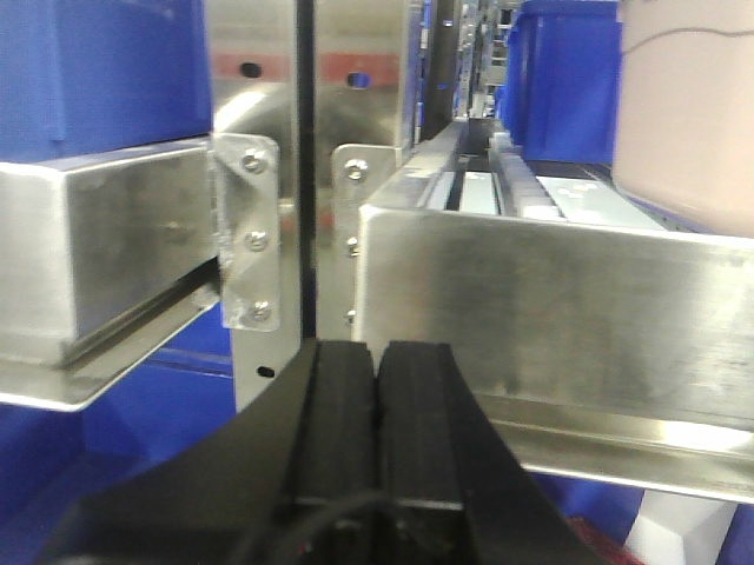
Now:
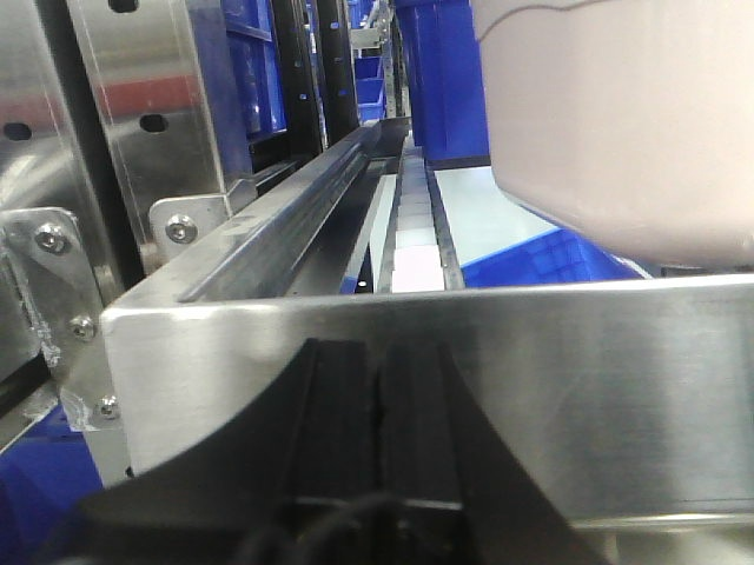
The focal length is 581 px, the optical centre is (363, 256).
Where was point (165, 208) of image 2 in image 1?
[347, 152]
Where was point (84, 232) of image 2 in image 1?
[280, 160]
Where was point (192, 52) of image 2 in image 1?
[404, 27]
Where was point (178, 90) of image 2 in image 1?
[384, 55]
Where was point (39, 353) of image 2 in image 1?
[216, 256]
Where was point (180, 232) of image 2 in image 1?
[356, 173]
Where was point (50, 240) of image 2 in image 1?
[252, 163]
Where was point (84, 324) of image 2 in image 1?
[259, 236]
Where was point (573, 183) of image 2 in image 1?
[704, 178]
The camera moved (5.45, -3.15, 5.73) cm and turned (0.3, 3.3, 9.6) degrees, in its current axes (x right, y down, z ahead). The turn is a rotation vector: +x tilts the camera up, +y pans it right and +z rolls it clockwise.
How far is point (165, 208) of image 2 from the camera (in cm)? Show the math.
Same point in image 1: (347, 152)
Lens distortion: small
Corrected for the turn = (347, 152) rotated by (-0.3, -3.3, -9.6) degrees = (297, 162)
Shift in x = 297 - 165 = 132 px
Pixels from centre = 297 - 363 = -66 px
Depth = (focal length · move right - pixels from centre · move ahead) / shift = (581 · 5.45 - (-66) · 5.73) / 132 = (3166.45 - (-378.18)) / 132 = 3544.63 / 132 = 26.9 cm
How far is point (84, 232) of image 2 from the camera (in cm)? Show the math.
Same point in image 1: (280, 160)
Lens distortion: small
Corrected for the turn = (280, 160) rotated by (-0.3, -3.3, -9.6) degrees = (231, 180)
Shift in x = 231 - 84 = 147 px
Pixels from centre = 231 - 363 = -132 px
Depth = (focal length · move right - pixels from centre · move ahead) / shift = (581 · 5.45 - (-132) · 5.73) / 147 = (3166.45 - (-756.36)) / 147 = 3922.81 / 147 = 26.7 cm
